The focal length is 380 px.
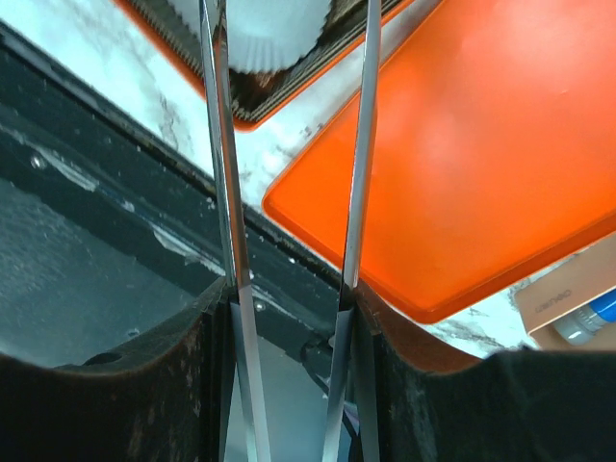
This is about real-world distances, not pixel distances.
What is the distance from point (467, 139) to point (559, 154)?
0.062m

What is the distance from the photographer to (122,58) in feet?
0.849

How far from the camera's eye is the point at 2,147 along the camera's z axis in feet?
1.054

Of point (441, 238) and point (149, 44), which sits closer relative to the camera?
point (149, 44)

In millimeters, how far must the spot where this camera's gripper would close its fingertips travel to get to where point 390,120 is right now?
155

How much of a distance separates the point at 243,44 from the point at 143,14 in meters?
0.056

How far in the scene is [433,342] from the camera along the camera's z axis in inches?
3.22

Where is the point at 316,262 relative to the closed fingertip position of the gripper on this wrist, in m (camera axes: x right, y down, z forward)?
(0.011, 0.007, 0.206)

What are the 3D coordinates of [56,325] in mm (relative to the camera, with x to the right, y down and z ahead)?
(-340, 123, 497)

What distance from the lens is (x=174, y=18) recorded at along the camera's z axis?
20.5 cm

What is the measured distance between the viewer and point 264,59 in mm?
224

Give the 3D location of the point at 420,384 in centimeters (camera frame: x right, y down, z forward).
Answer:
(1.5, 2.0, 5.1)

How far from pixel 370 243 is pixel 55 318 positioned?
0.428 meters

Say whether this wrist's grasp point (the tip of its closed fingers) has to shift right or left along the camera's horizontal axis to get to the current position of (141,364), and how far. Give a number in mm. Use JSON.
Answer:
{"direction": "left", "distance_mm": 24}

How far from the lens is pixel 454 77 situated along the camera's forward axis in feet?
0.757

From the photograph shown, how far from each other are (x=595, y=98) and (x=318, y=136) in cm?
17.2

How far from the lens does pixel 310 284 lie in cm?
37.1

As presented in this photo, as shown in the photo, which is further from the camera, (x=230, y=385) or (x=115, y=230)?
(x=115, y=230)

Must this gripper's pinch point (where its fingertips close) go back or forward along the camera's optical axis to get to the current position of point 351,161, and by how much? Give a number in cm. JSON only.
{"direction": "forward", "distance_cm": 13.0}

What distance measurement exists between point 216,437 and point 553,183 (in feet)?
0.886

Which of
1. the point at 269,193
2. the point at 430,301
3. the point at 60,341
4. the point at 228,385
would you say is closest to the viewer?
the point at 228,385

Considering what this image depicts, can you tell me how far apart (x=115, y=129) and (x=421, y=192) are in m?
0.245

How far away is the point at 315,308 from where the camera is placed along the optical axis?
1.289ft

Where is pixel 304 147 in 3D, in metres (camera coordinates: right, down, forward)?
(-0.005, -0.063, 0.276)

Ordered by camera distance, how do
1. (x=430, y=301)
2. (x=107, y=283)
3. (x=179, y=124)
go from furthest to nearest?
(x=107, y=283)
(x=430, y=301)
(x=179, y=124)

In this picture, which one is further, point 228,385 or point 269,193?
point 269,193

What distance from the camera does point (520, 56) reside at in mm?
218
